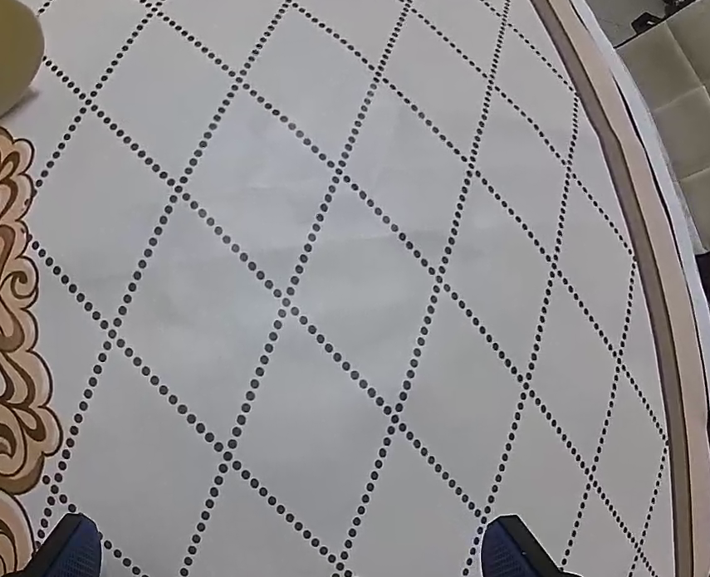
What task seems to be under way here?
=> It isn't clear; the gripper is just held open over a mostly empty table.
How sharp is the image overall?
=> Somewhat soft and grainy
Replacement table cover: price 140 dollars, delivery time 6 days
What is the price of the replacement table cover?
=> 140 dollars
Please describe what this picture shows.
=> A pale table covering with a dotted diamond pattern and a brown border is seen from above, with two dark gripper tips at the bottom, part of a yellowish round object at the upper left and a beige cushioned surface at the upper right.
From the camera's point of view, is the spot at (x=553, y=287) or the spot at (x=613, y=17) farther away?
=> The spot at (x=613, y=17).
